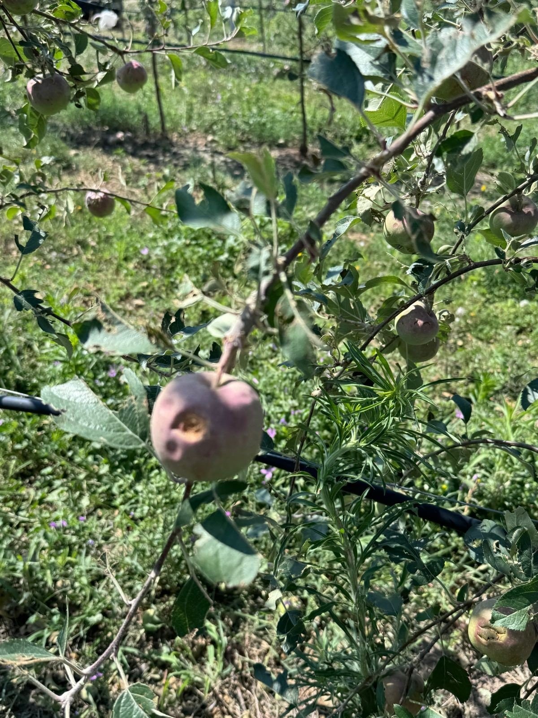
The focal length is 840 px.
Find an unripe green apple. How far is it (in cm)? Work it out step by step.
Pixel: (206, 426)
Edges: (152, 440), (261, 411)
Apparent size = sqrt((261 - 152)**2 + (440 - 411)**2) = 113 px
Physical size ~ 5.8 cm
Distance = focal length * physical size / apparent size = 840 * 5.8 / 113 = 43.1 cm
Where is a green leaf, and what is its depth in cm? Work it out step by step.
Pixel: (90, 416)
Edges: (44, 387), (145, 448)
Apparent size = sqrt((145 - 44)**2 + (448 - 387)**2) = 118 px
Physical size ~ 6.9 cm
Distance = focal length * physical size / apparent size = 840 * 6.9 / 118 = 49.1 cm
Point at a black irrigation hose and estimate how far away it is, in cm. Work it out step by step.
Pixel: (380, 494)
Edges: (260, 455), (475, 524)
Apparent size = sqrt((475 - 260)**2 + (524 - 455)**2) = 226 px
Physical size ~ 21.5 cm
Distance = focal length * physical size / apparent size = 840 * 21.5 / 226 = 79.9 cm
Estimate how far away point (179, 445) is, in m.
0.431
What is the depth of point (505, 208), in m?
0.748
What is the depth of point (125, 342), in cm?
47.1
